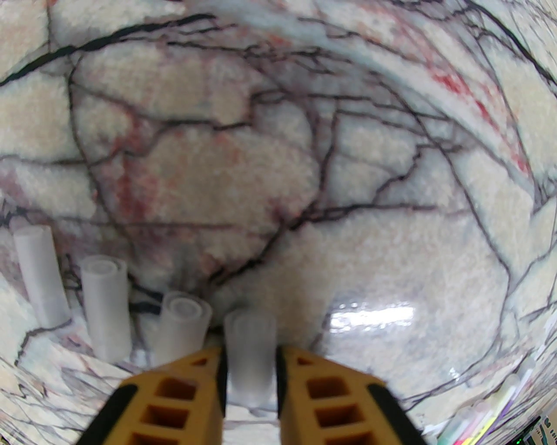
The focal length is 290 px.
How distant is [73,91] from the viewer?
7.3 cm

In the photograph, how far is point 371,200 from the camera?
8.0 centimetres

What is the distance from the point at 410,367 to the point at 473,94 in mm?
112

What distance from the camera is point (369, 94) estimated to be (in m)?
0.073

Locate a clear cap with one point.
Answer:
(249, 343)

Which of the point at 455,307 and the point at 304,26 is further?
the point at 455,307

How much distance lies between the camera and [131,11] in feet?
0.219

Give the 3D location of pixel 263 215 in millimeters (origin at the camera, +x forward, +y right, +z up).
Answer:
(82, 3, 0)

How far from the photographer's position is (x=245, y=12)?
0.068 meters

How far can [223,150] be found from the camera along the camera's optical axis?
7.8 cm

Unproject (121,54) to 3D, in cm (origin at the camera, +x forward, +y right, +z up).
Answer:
(7.1, -4.0, 4.8)

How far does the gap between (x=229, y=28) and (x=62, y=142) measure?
0.207ft

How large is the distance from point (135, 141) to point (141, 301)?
52mm

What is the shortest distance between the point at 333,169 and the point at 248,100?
3.0 cm

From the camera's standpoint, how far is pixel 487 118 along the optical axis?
2.84 inches

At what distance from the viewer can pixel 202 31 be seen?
6.9 cm
